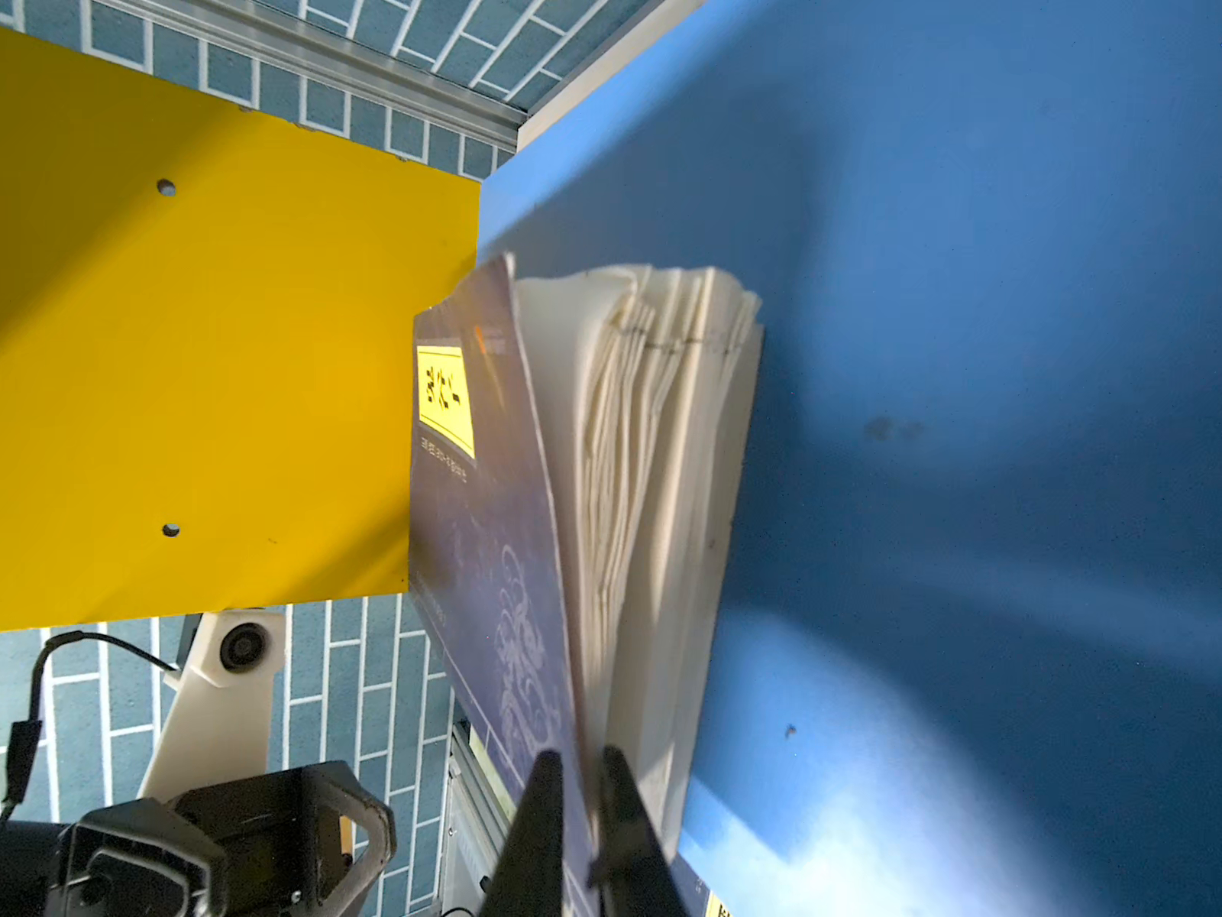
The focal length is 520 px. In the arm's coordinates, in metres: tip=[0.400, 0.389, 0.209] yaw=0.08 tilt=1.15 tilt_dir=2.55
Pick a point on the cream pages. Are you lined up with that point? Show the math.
Cream pages: pixel (651, 476)
Spot straight below the gripper: (742, 732)
Error right in the image ≈ 0.010 m (as if seen from straight overhead; perspective puts the point's pixel left of the landing spot)
Error up in the image ≈ 0.051 m
Image right, in the arm's axes = (cos(yaw), sin(yaw)) = (cos(0.08), sin(0.08)) = (0.997, 0.080)
Image up, in the arm's axes = (-sin(yaw), cos(yaw)) = (-0.080, 0.997)
Move = error right × image right + error up × image up = 0.010 × (0.997, 0.080) + 0.051 × (-0.080, 0.997) = (0.006, 0.052) m
New position = tip + move = (0.400, 0.389) + (0.006, 0.052) = (0.406, 0.441) m
Distance to move = √(0.006² + 0.052²) = 0.052 m
Lined up (within 0.02 m)? 0.052 ≥ 0.02, so no
